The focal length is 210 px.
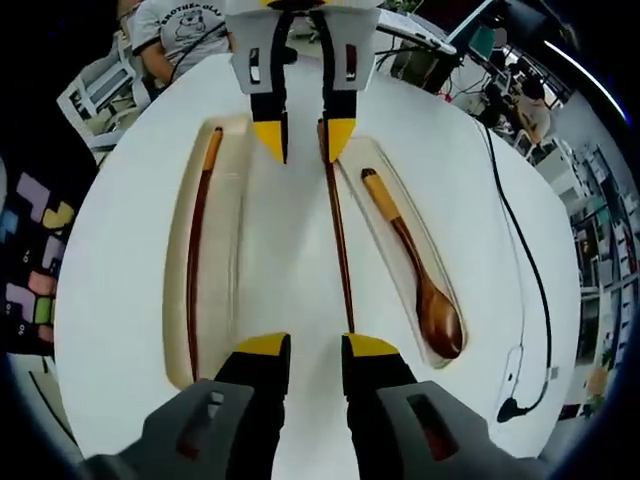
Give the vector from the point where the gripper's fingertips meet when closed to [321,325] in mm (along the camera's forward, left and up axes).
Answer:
(12, 8, -5)

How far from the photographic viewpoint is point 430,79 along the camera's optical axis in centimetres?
35.8

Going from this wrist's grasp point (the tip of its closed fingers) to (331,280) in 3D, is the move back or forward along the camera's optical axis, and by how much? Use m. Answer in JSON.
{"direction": "forward", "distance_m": 0.024}

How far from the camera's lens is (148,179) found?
158 mm

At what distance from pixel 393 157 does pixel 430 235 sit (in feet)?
0.303

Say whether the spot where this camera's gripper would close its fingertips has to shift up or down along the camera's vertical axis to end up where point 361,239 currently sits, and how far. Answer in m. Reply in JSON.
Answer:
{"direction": "up", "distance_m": 0.055}

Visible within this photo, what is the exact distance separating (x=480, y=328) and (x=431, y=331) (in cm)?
8.1

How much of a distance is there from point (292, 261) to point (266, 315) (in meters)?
0.044

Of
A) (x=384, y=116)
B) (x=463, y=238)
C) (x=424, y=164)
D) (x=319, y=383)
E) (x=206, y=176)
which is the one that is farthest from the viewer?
(x=384, y=116)

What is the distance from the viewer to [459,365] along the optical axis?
0.137 metres

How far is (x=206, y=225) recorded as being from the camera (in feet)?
0.493

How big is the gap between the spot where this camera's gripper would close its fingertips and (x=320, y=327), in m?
0.016

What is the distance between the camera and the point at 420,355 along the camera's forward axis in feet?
0.455

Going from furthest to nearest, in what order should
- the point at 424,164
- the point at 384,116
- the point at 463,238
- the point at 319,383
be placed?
the point at 384,116, the point at 424,164, the point at 463,238, the point at 319,383

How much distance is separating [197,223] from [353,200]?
0.431 ft

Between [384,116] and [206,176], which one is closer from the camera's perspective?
[206,176]

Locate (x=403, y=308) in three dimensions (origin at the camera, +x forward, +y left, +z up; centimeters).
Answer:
(15.1, -6.8, -5.5)

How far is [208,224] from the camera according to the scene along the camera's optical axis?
0.495ft

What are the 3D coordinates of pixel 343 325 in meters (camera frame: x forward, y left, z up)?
(0.141, -0.019, -0.062)

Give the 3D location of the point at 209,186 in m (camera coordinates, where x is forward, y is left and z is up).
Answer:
(0.162, 0.093, 0.046)

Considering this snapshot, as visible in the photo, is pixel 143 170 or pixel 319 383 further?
pixel 143 170

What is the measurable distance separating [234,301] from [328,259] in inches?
2.97

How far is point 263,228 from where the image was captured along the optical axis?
0.158 metres

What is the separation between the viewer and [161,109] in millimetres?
196

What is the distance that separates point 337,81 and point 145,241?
0.195 metres

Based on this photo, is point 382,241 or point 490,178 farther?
point 490,178

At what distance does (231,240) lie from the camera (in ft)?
0.491
